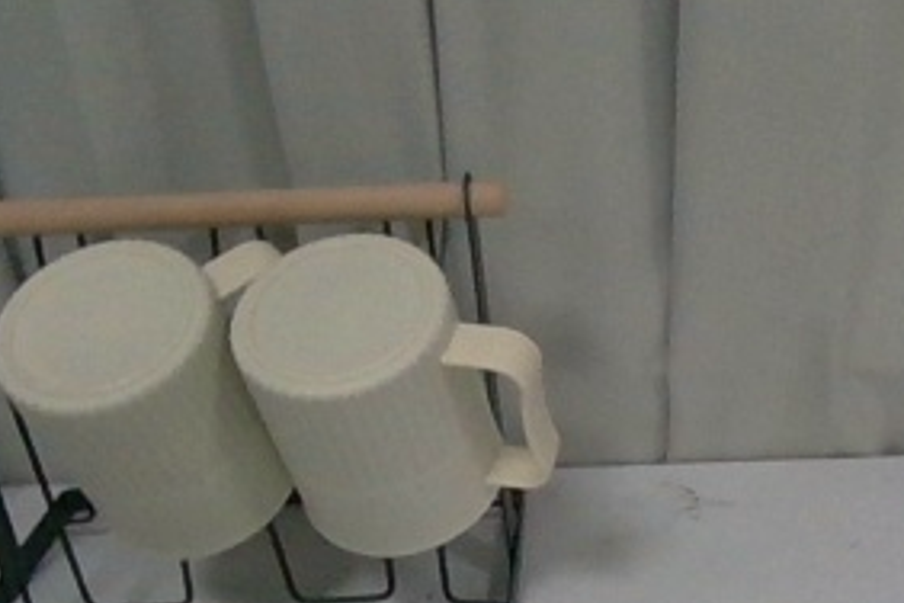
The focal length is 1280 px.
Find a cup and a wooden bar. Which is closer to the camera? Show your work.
Cup: at (357, 351), depth ≈ 41.2 cm
Wooden bar: at (370, 203), depth ≈ 47.9 cm
Compare the depths: 41.2 < 47.9
Closer to the camera: cup
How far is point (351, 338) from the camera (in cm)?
41.5
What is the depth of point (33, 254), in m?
0.53
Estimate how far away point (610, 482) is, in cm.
63.2
